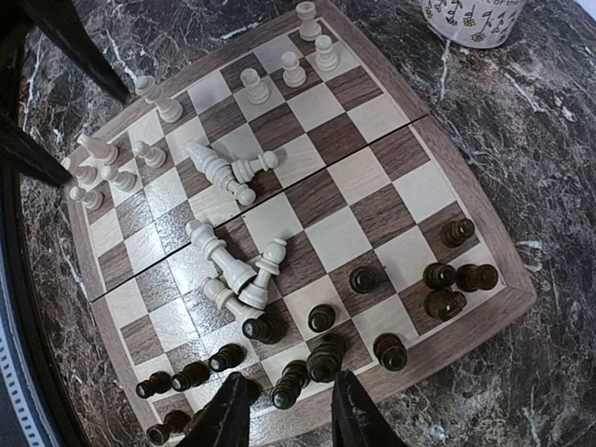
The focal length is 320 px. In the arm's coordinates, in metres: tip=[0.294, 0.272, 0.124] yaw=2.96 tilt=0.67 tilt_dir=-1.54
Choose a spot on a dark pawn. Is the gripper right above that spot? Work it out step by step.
Dark pawn: at (389, 351)
Going straight down, the gripper lands at: (307, 358)
Offset right in the picture ~ 0.039 m
Offset up in the picture ~ 0.000 m
Picture right, in the arm's axes = (cos(yaw), sin(yaw)) = (cos(2.96), sin(2.96)) = (-0.984, 0.181)
Picture up, in the arm's axes = (-sin(yaw), cos(yaw)) = (-0.181, -0.984)
Move = offset right * picture right + offset up * picture up = 0.039 * (-0.984, 0.181) + 0.000 * (-0.181, -0.984) = (-0.038, 0.007) m
New position = tip + move = (0.294, 0.272) + (-0.038, 0.007) = (0.256, 0.279) m
Distance to move = sqrt((-0.038)**2 + 0.007**2) = 0.039 m
Lined up (within 0.02 m)? 0.039 >= 0.02, so no
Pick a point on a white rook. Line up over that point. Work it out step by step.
White rook: at (170, 111)
Going straight down, the gripper lands at: (307, 358)
Offset right in the picture ~ -0.103 m
Offset up in the picture ~ 0.159 m
Picture right, in the arm's axes = (cos(yaw), sin(yaw)) = (cos(2.96), sin(2.96)) = (-0.984, 0.181)
Picture up, in the arm's axes = (-sin(yaw), cos(yaw)) = (-0.181, -0.984)
Move = offset right * picture right + offset up * picture up = -0.103 * (-0.984, 0.181) + 0.159 * (-0.181, -0.984) = (0.073, -0.175) m
New position = tip + move = (0.294, 0.272) + (0.073, -0.175) = (0.367, 0.097) m
Distance to move = sqrt(0.073**2 + (-0.175)**2) = 0.190 m
Lined up before the move (within 0.02 m)? 0.190 >= 0.02, so no
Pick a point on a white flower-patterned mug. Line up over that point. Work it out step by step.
White flower-patterned mug: at (477, 23)
Going straight down, the gripper lands at: (307, 358)
Offset right in the picture ~ 0.136 m
Offset up in the picture ~ 0.221 m
Picture right, in the arm's axes = (cos(yaw), sin(yaw)) = (cos(2.96), sin(2.96)) = (-0.984, 0.181)
Picture up, in the arm's axes = (-sin(yaw), cos(yaw)) = (-0.181, -0.984)
Move = offset right * picture right + offset up * picture up = 0.136 * (-0.984, 0.181) + 0.221 * (-0.181, -0.984) = (-0.174, -0.193) m
New position = tip + move = (0.294, 0.272) + (-0.174, -0.193) = (0.120, 0.079) m
Distance to move = sqrt((-0.174)**2 + (-0.193)**2) = 0.260 m
Lined up before the move (within 0.02 m)? 0.260 >= 0.02, so no
